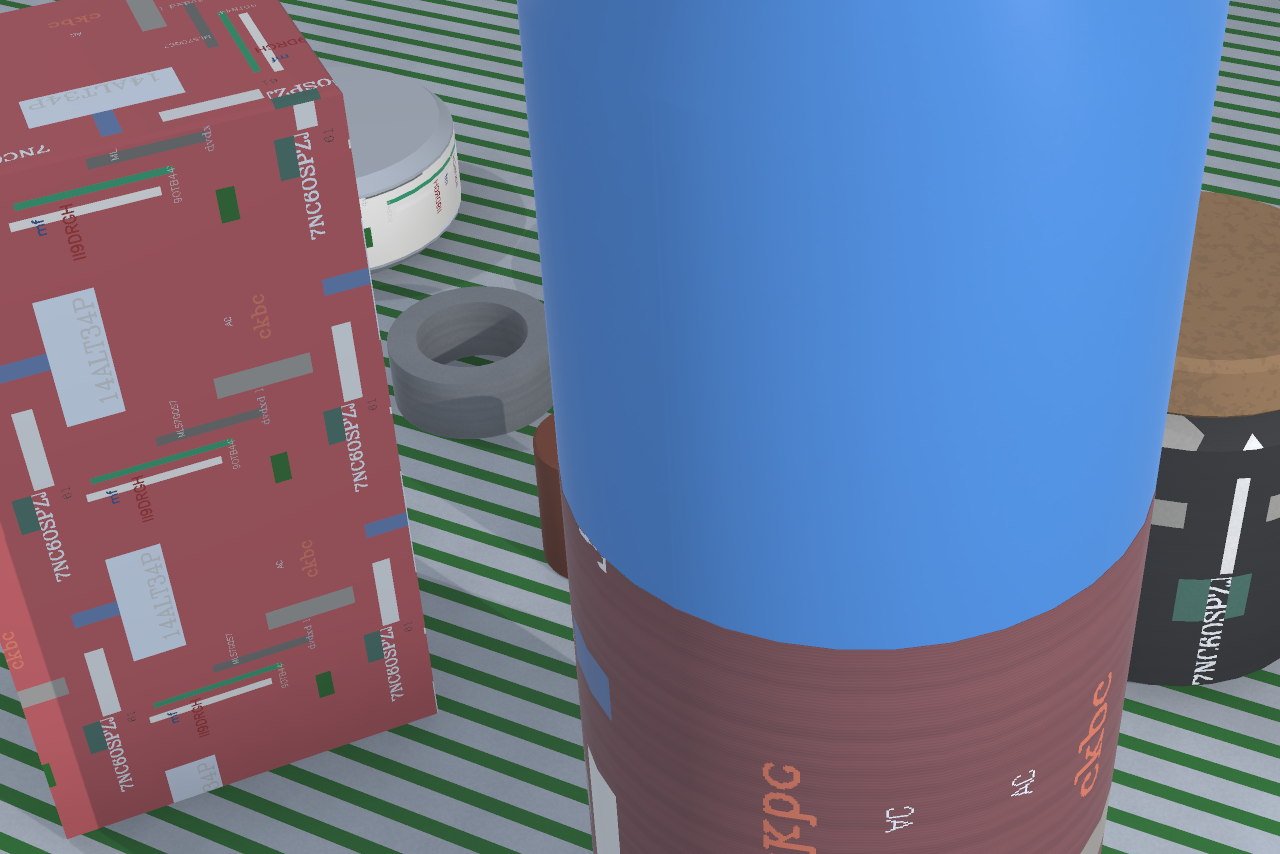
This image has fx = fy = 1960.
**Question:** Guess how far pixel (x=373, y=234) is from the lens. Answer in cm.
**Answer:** 60.5

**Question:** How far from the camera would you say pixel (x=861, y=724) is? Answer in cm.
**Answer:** 26.6

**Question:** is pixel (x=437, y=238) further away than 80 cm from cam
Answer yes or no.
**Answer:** no

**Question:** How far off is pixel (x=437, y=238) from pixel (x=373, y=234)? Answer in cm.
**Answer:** 2.7

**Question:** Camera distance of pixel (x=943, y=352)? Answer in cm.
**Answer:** 22.8

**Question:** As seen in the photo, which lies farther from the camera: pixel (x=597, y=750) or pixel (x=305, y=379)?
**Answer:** pixel (x=305, y=379)

